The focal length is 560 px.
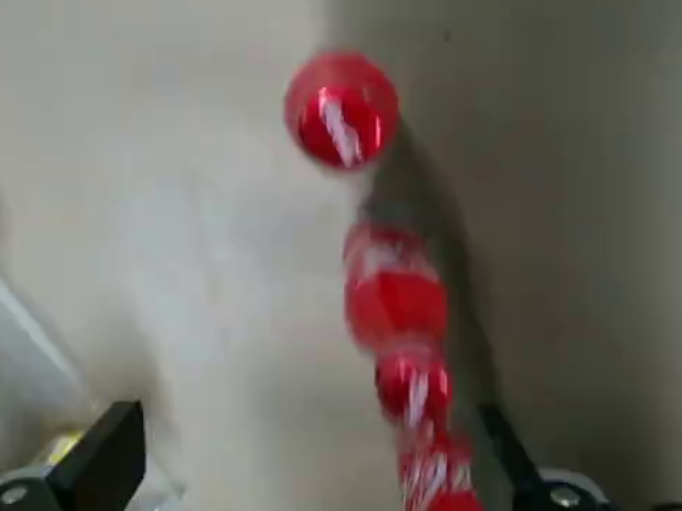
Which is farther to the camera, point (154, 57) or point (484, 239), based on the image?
point (484, 239)

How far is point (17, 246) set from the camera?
36.8 cm

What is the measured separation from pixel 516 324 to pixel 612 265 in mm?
74

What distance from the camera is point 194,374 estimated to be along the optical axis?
0.397 m

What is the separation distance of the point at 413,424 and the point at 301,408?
18.0 centimetres

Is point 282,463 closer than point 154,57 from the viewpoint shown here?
No

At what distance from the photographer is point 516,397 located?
0.402 metres

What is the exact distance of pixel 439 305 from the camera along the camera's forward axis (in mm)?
289

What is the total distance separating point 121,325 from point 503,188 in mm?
274

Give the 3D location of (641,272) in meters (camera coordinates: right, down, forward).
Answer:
(0.201, 0.011, 0.372)

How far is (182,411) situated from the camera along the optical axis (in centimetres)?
40.7

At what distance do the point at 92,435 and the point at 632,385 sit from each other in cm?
38.5

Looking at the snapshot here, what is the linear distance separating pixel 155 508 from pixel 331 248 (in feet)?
0.828

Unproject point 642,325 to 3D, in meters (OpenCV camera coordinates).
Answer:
(0.208, 0.048, 0.384)

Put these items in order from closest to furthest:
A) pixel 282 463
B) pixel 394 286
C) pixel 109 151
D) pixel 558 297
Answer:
pixel 394 286 < pixel 109 151 < pixel 558 297 < pixel 282 463

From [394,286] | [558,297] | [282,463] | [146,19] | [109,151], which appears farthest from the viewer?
[282,463]

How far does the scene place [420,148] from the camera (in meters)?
0.346

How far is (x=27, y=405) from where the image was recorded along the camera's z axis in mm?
406

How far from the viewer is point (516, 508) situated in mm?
101

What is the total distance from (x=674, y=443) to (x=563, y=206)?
8.14 inches

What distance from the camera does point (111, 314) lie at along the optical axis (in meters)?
0.383

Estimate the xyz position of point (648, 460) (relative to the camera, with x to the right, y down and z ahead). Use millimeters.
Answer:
(230, 153, 419)

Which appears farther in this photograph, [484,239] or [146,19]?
[484,239]
